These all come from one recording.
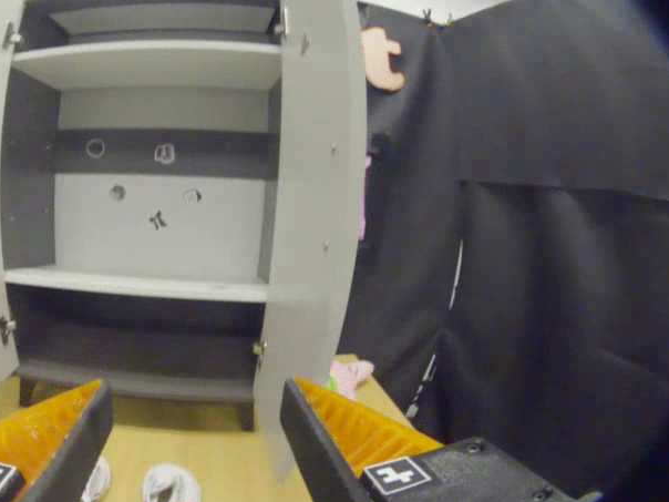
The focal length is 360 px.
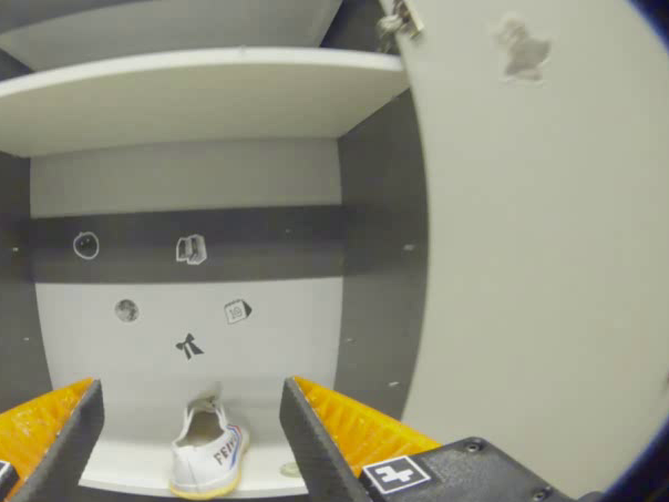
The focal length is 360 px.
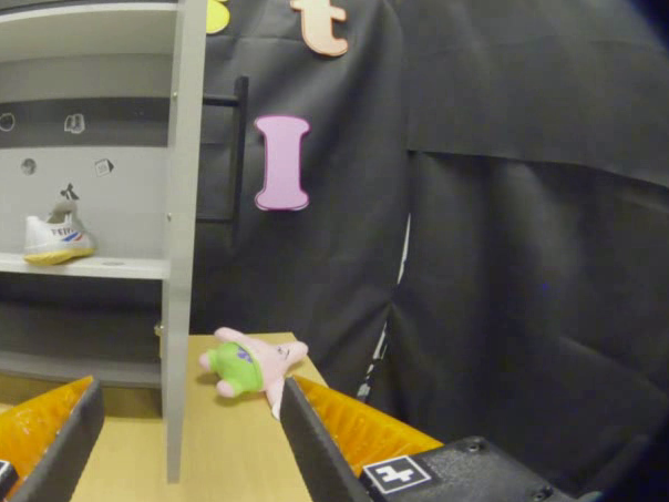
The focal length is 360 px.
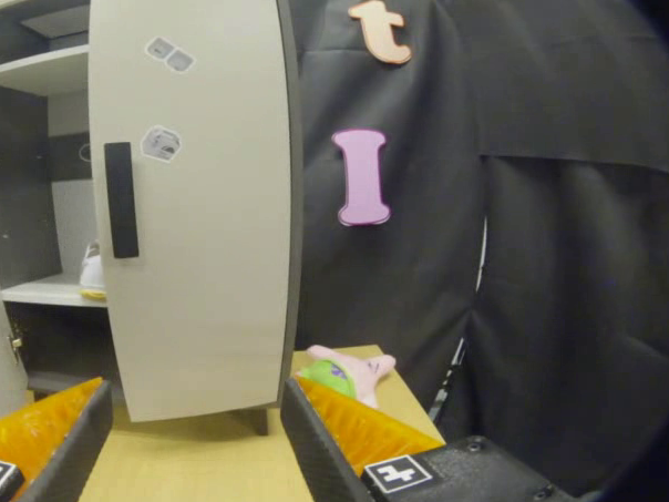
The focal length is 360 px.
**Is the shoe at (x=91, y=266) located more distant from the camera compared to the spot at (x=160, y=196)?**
yes

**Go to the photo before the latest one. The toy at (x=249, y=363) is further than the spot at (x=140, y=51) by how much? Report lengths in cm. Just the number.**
20.6

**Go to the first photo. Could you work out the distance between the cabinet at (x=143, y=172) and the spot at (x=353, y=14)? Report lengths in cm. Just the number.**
63.2

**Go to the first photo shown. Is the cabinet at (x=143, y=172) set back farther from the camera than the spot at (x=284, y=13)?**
yes

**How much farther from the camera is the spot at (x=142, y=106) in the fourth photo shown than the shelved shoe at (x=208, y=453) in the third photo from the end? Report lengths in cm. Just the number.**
6.8

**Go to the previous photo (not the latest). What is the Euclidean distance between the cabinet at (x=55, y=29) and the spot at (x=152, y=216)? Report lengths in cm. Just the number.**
48.9

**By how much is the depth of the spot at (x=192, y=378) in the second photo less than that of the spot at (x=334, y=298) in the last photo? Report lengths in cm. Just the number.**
61.2

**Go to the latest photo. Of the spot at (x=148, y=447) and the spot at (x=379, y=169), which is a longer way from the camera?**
spot at (x=379, y=169)

